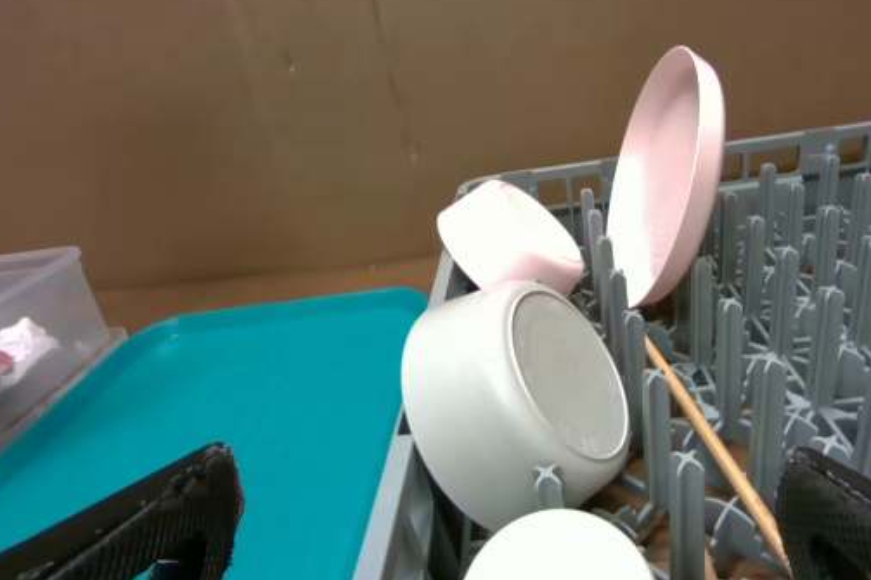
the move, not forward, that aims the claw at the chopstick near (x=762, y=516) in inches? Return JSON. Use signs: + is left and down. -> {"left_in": -4.3, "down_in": 4.9}
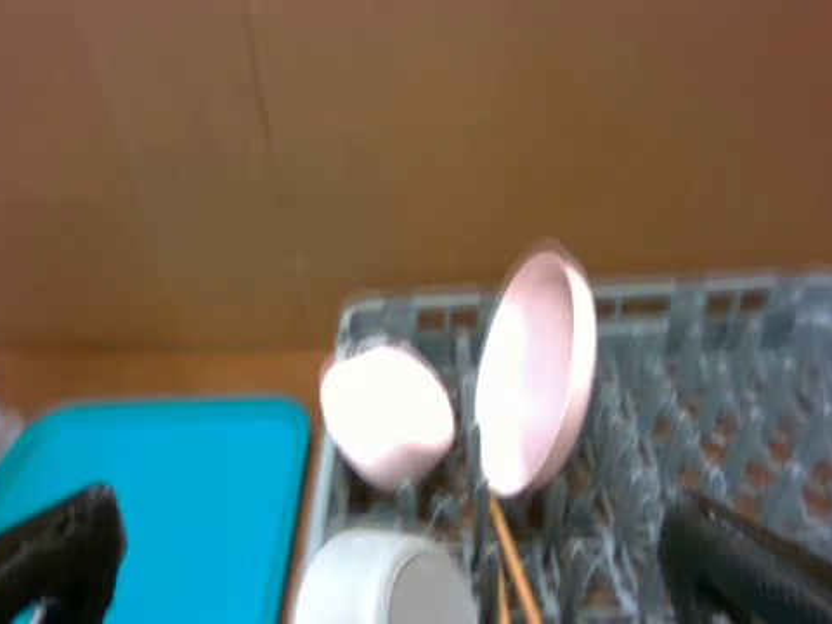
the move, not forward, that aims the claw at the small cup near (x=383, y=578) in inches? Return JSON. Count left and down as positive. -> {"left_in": 0.1, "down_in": 7.1}
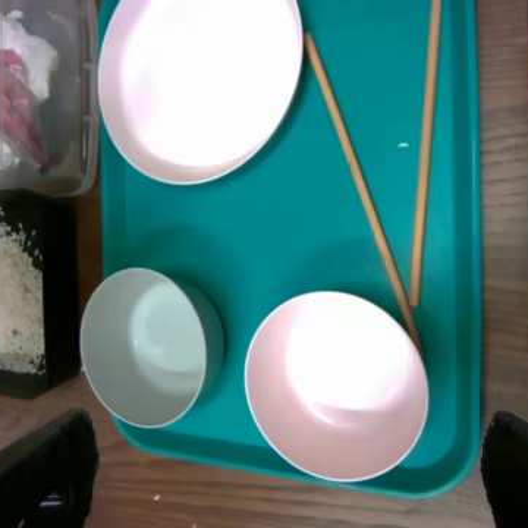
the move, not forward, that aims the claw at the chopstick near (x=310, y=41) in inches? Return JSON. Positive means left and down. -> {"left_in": -0.5, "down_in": -2.9}
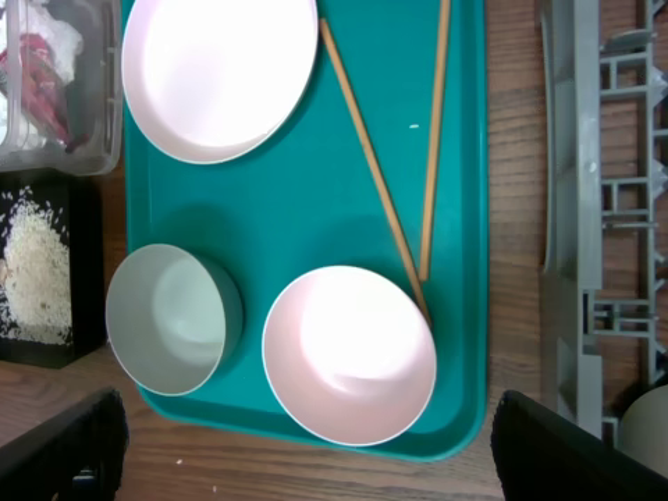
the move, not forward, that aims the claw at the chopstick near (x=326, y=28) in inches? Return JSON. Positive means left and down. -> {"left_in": -0.5, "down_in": -3.2}
